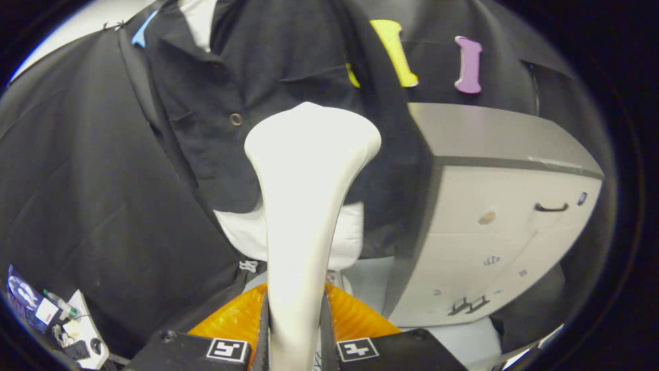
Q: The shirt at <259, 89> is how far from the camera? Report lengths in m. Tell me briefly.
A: The depth of the shirt at <259, 89> is 0.267 metres.
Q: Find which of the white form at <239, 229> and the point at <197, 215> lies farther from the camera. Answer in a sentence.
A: As for the white form at <239, 229> and the point at <197, 215>, the farther away is the point at <197, 215>.
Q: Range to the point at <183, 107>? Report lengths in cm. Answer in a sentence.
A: From the viewpoint of this photo, the point at <183, 107> is 29.1 centimetres away.
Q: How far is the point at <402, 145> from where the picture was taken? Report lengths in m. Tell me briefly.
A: The depth of the point at <402, 145> is 0.307 metres.
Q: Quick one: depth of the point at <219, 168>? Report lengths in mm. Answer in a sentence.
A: The distance from the camera to the point at <219, 168> is 336 millimetres.
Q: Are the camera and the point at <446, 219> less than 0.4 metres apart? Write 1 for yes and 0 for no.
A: 1
